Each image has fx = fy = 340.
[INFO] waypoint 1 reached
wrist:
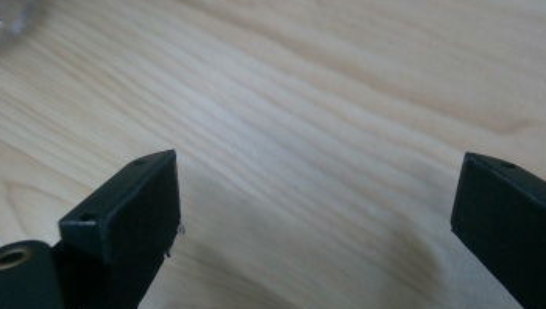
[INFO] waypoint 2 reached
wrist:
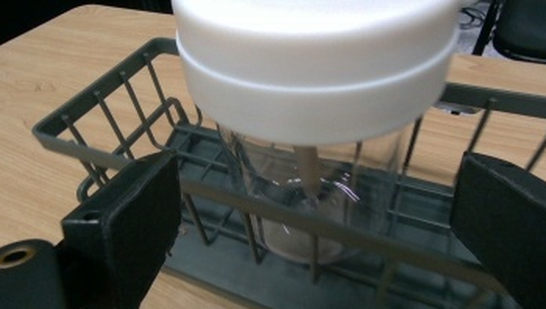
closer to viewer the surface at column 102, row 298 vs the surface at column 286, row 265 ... The surface at column 102, row 298.
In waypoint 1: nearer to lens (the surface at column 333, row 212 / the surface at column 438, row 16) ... The surface at column 333, row 212.
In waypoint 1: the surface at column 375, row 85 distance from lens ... 14.2cm.
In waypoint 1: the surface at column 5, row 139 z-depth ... 13.5cm.
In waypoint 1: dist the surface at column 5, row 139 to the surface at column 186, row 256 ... 9.0cm.
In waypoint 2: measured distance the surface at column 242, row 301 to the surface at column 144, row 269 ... 12.5cm.
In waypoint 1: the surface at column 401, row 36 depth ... 15.6cm.
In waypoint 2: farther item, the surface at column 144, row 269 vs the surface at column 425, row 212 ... The surface at column 425, row 212.
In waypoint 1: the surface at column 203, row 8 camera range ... 17.1cm.
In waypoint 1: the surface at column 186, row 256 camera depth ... 11.0cm.
